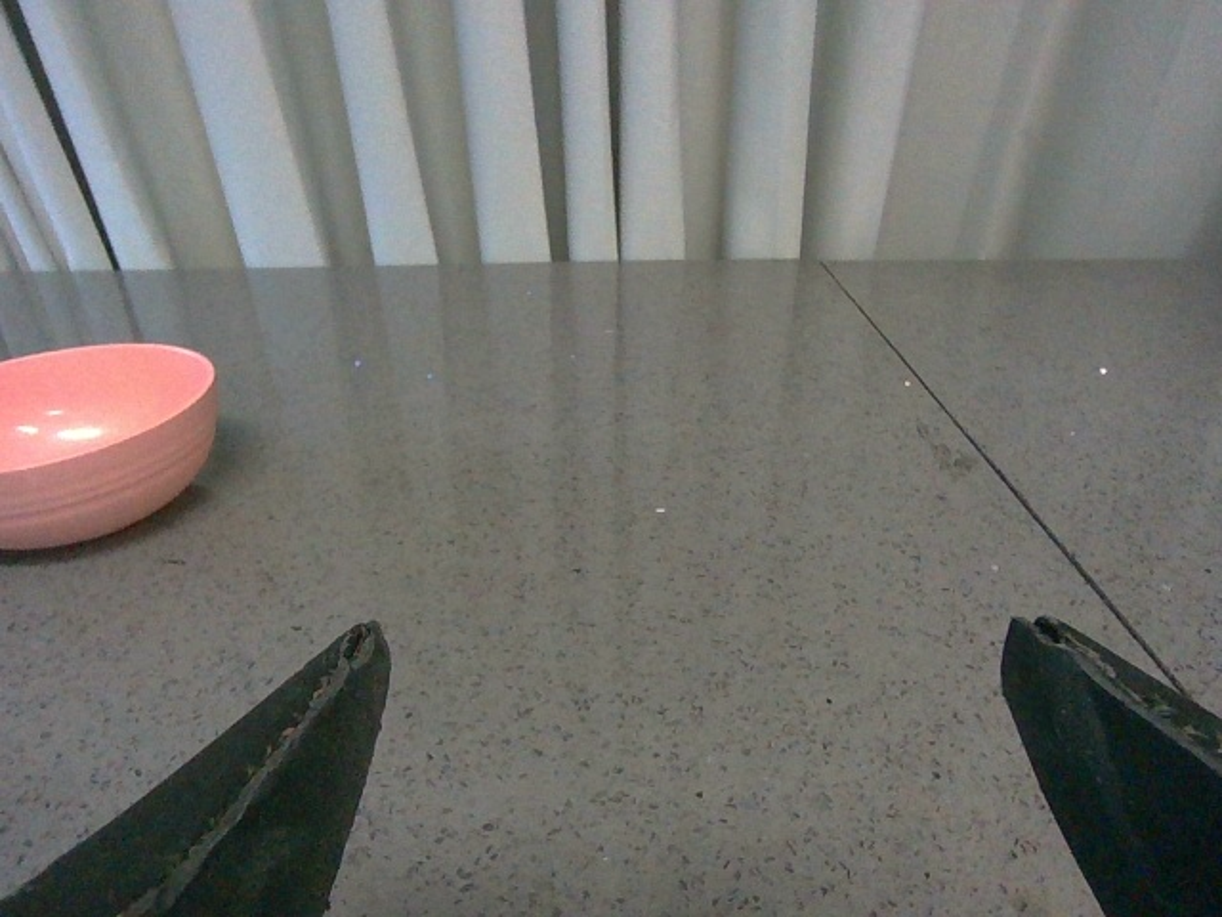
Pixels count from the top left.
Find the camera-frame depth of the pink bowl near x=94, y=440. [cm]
39.2 cm
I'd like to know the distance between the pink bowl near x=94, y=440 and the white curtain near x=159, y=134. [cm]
43.8 cm
